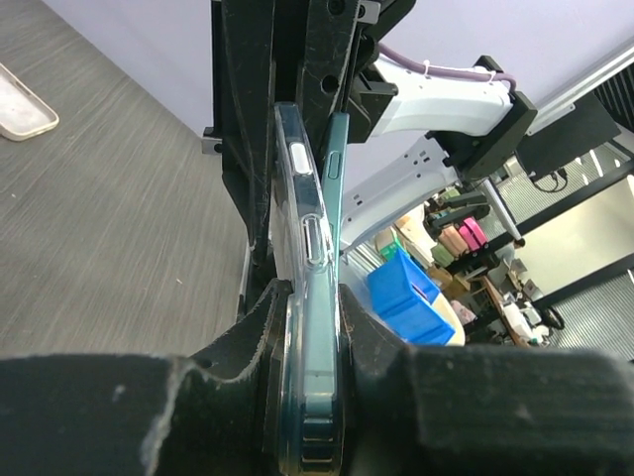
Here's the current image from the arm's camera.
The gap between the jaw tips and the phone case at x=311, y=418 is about 7.2 centimeters.
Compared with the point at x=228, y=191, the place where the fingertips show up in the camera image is lower.
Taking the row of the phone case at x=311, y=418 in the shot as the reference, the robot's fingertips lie above it.
